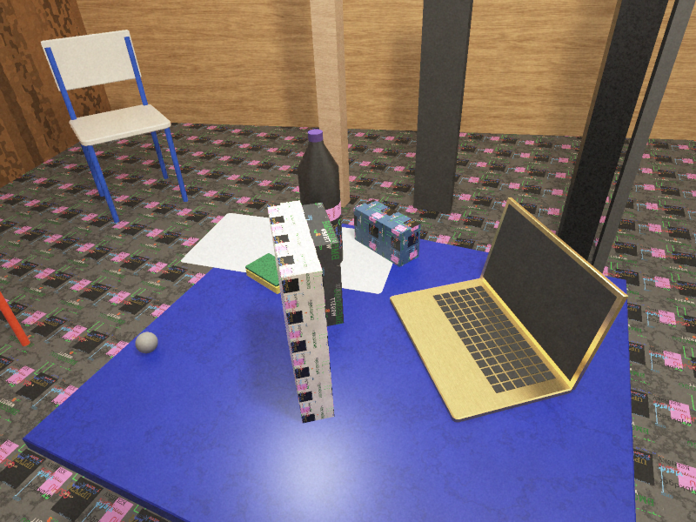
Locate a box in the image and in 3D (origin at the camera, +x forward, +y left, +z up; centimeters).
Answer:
(387, 232), at (108.1, -9.0, 6.4)

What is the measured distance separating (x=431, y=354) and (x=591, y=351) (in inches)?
10.13

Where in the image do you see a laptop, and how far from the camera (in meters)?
[511, 322], 0.920 meters

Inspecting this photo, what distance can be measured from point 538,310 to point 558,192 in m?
2.04

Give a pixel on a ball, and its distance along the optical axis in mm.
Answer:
(146,342), 881 mm

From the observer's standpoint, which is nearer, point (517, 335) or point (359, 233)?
point (517, 335)

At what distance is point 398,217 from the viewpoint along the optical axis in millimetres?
1100

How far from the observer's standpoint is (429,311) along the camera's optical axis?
37.54 inches

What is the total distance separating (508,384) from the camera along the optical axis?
79.7 centimetres

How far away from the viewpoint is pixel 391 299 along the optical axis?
988 mm

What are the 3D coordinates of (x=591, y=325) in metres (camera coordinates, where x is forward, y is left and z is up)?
(0.742, -0.379, -0.101)

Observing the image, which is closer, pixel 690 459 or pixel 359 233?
pixel 359 233

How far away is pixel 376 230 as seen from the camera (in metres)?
1.11

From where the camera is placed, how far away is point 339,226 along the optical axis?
1.07m

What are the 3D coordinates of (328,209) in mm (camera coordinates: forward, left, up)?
(1017, 42, 110)

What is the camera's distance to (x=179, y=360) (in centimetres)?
88.6

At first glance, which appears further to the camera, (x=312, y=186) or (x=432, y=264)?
(x=432, y=264)

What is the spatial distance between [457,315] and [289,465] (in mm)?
429

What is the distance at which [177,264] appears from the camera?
2.22 metres

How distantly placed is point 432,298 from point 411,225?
182mm
